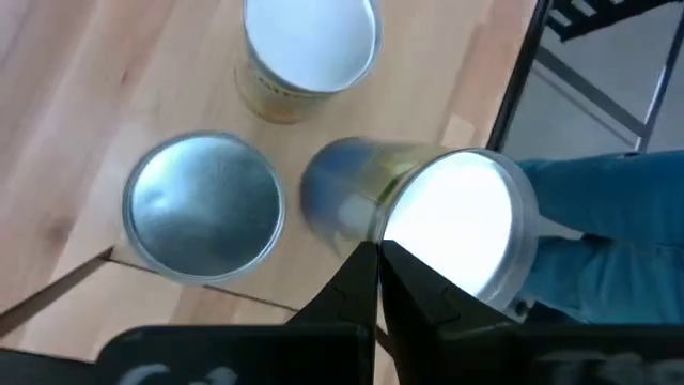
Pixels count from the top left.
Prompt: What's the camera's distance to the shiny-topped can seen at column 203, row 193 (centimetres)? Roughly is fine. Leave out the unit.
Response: 15

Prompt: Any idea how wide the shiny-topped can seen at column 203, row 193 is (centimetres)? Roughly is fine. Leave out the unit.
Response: 6

